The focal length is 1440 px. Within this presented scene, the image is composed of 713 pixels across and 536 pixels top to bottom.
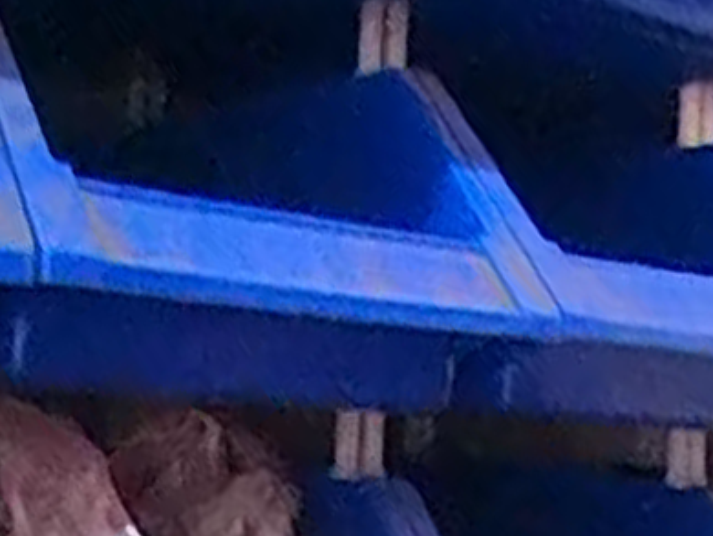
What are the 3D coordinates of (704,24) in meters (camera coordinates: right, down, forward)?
(0.165, -0.116, 0.695)

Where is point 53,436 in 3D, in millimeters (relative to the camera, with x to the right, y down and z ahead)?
(-97, 54, 458)

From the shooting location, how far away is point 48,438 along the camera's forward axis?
1.502 feet

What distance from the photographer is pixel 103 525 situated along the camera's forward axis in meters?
0.445

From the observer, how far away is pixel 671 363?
0.624m

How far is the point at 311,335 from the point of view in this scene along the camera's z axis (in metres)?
0.508

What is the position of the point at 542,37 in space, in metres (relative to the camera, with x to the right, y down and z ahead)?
(0.090, -0.112, 0.708)

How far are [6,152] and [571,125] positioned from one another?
0.380 meters

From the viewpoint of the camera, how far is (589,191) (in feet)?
2.432

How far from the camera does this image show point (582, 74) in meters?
0.726

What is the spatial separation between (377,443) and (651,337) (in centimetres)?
12.3

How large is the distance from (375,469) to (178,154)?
222 millimetres

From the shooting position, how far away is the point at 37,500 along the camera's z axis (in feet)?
1.454

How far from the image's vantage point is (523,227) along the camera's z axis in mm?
562

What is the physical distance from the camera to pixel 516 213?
56.8 cm

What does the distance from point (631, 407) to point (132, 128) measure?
0.896ft

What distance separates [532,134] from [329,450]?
21.4 cm
